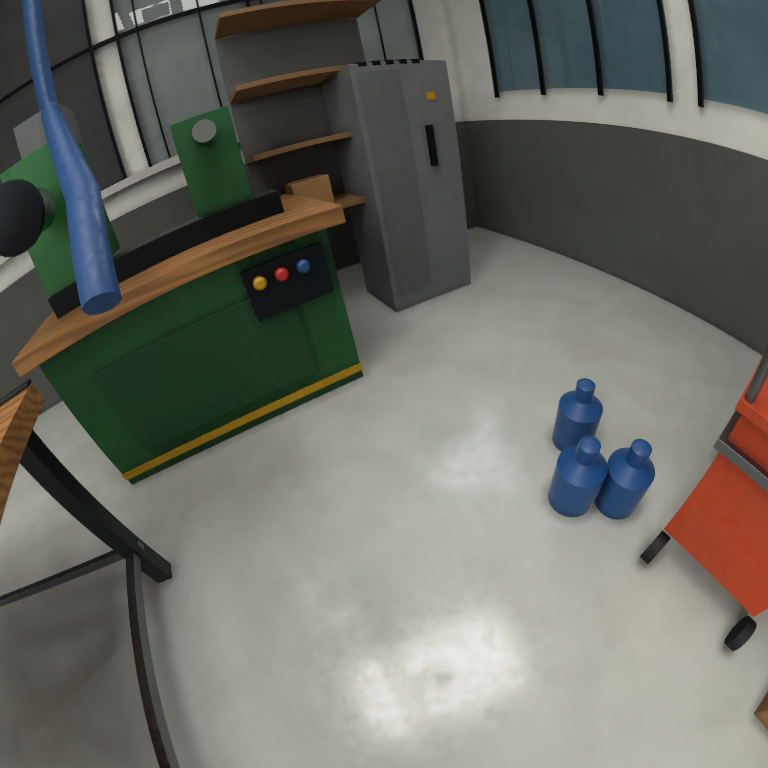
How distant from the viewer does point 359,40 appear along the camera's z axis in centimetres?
162.0

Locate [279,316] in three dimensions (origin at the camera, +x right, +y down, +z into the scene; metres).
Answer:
(-0.427, -0.276, 1.448)

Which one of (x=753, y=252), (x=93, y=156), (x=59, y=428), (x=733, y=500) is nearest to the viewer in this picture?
(x=733, y=500)

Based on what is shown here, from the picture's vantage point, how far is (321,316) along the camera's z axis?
5.110 feet

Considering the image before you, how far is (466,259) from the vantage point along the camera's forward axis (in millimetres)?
2311

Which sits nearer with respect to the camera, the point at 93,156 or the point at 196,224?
the point at 196,224

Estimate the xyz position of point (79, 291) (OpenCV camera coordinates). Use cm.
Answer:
(-65.8, -20.0, 58.8)

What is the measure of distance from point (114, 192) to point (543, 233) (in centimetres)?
332.0

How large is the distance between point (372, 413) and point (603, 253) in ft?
6.849

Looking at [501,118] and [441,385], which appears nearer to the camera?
[441,385]

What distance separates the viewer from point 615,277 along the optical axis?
2.250m

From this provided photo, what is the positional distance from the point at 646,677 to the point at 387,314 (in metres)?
2.212

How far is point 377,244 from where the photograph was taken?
2075 millimetres

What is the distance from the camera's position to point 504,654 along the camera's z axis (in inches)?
30.73

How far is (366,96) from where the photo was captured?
1.474 m

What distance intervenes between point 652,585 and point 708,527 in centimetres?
27.8

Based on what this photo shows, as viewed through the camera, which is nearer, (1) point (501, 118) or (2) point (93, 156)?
(2) point (93, 156)

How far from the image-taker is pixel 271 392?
5.295 ft

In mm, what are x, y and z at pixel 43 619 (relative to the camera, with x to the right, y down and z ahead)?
(-1532, 1060, 894)

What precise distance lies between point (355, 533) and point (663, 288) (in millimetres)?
2388

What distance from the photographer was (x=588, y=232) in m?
2.293

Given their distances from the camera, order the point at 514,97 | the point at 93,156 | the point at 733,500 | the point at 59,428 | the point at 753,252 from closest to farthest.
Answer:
the point at 733,500
the point at 753,252
the point at 93,156
the point at 59,428
the point at 514,97

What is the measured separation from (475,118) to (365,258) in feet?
6.081
